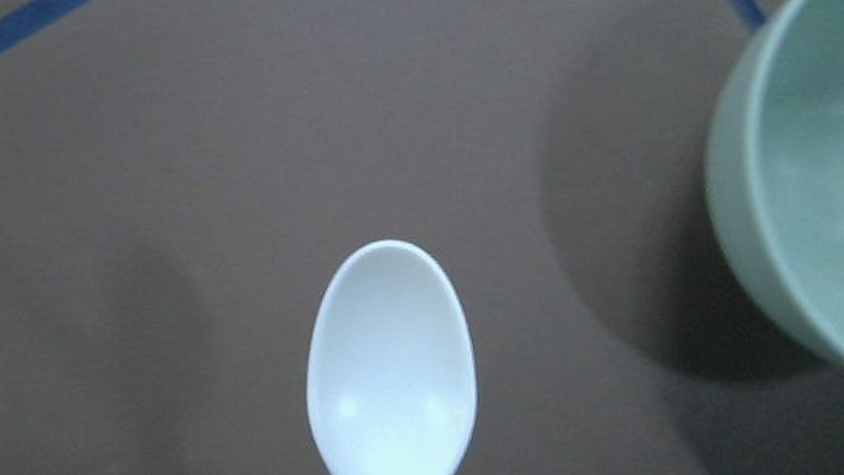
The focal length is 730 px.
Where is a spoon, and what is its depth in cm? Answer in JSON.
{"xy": [392, 395], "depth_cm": 14.8}
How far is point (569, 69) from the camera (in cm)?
25.2
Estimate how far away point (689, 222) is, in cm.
25.0
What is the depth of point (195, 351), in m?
0.229
